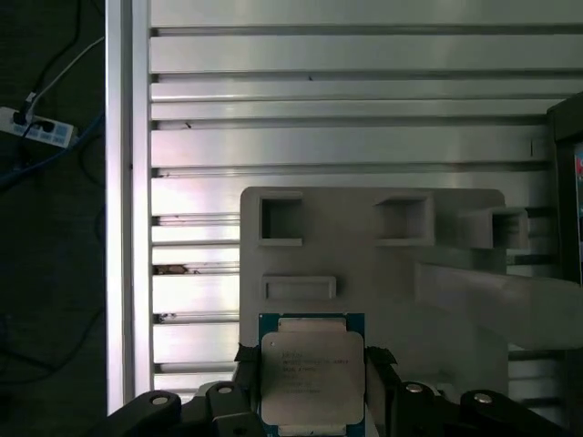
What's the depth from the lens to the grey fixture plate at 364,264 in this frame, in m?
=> 0.291
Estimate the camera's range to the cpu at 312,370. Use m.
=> 0.147
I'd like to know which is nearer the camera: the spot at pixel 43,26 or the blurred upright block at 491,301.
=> blurred upright block at 491,301
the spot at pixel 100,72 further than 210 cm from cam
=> no
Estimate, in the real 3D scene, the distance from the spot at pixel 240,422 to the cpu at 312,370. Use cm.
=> 6.0
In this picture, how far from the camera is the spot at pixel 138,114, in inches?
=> 11.8
